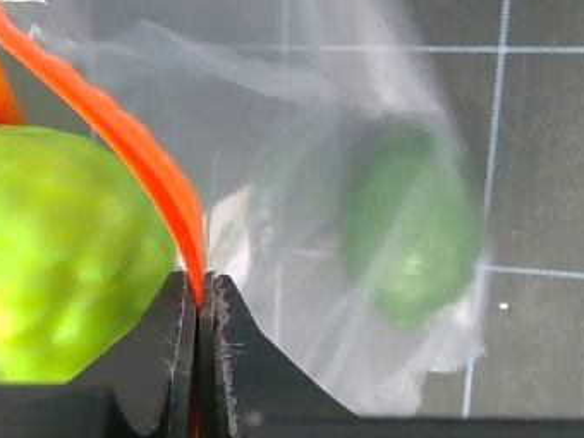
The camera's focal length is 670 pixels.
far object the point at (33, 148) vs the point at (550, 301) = The point at (550, 301).
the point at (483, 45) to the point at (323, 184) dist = 4.0in.
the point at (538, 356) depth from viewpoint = 14.2in.
